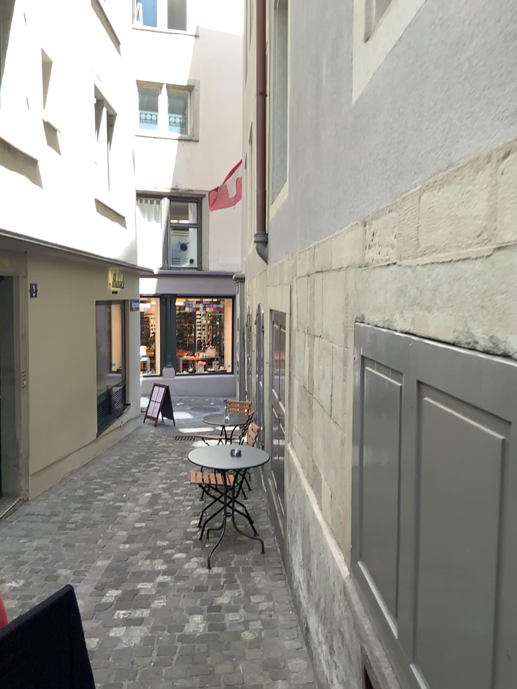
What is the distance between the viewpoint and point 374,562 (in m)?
1.65

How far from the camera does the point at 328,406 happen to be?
2344 millimetres

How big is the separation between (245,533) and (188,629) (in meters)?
1.48

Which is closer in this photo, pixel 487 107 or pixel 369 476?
pixel 487 107

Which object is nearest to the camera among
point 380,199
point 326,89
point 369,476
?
point 380,199

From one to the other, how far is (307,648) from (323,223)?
198 centimetres

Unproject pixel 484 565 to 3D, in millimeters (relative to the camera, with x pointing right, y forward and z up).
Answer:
(373, 951, -369)

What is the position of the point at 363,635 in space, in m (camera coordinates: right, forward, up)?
(0.31, 1.69, -0.86)

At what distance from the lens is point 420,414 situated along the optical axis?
50.1 inches

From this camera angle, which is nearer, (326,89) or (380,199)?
(380,199)

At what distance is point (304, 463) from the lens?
2.98 metres

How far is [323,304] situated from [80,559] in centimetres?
285

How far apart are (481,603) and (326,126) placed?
6.53 ft

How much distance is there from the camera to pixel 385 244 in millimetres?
1550

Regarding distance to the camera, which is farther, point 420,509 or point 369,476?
point 369,476

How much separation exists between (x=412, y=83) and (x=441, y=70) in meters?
0.19

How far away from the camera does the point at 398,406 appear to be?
1.43 metres

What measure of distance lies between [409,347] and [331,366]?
3.18 feet

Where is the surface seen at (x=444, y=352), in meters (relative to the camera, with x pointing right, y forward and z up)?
(0.36, 1.12, -0.02)

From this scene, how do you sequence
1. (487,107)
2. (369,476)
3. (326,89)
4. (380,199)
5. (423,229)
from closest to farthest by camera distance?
(487,107) < (423,229) < (380,199) < (369,476) < (326,89)

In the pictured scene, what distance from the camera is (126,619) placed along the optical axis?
322 cm

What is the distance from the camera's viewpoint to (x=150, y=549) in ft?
14.1

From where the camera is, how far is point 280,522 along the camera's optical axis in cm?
433
